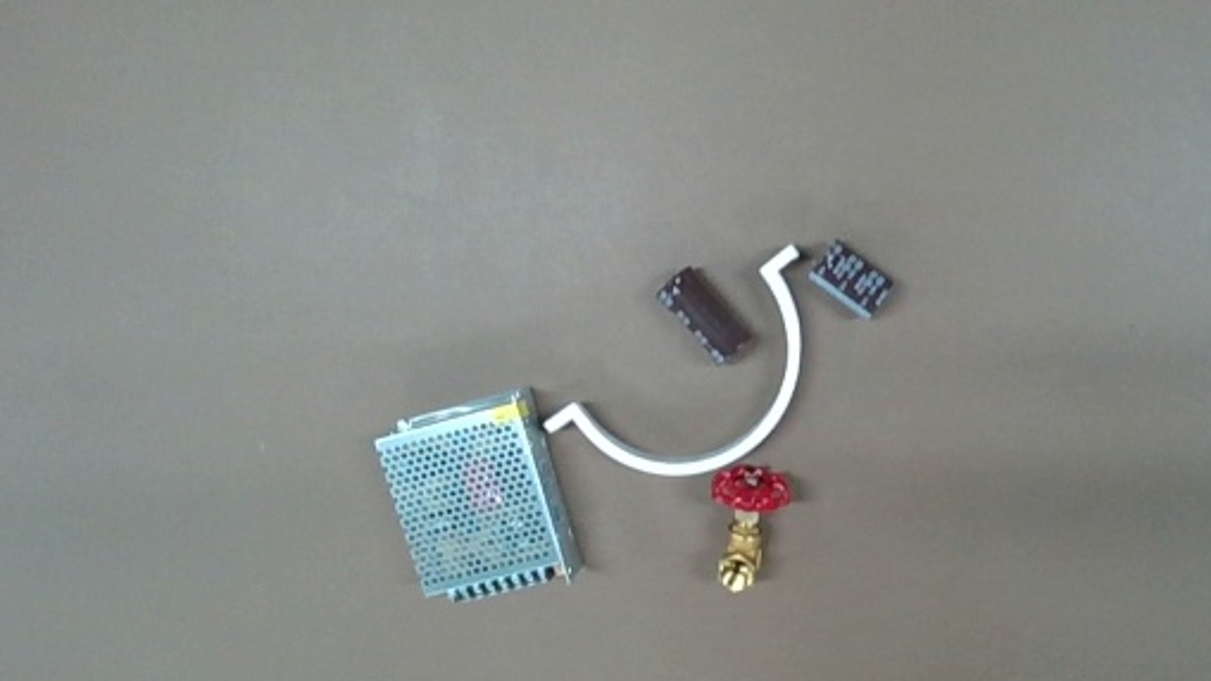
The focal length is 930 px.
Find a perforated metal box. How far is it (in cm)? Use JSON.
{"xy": [472, 482], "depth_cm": 59.2}
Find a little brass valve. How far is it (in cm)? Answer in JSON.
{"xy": [753, 489], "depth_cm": 58.3}
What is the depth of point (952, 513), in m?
0.610
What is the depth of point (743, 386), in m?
0.609
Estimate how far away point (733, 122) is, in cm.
58.5
